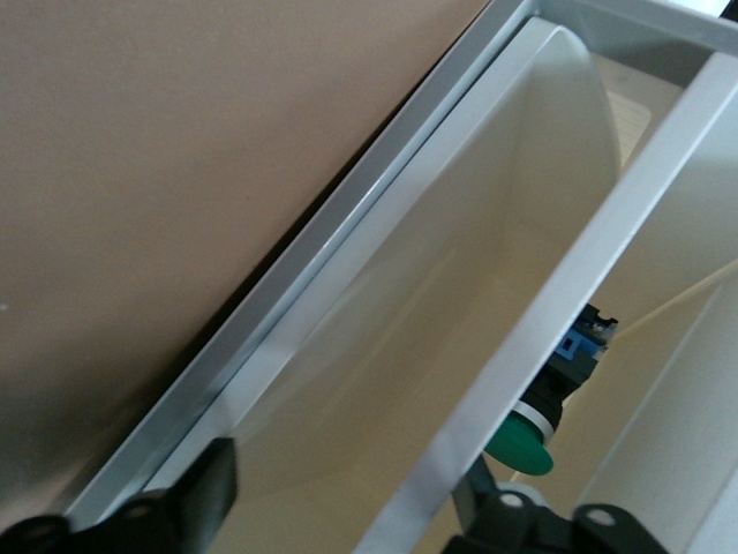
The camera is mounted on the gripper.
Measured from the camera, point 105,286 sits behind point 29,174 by 1 inch.
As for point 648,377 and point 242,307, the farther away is point 648,377.
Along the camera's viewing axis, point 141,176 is 4 inches out.
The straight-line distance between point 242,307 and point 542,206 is 7 inches.
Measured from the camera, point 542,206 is 10 inches away.
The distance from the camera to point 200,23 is 4 inches.
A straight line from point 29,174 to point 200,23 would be 2 inches long.
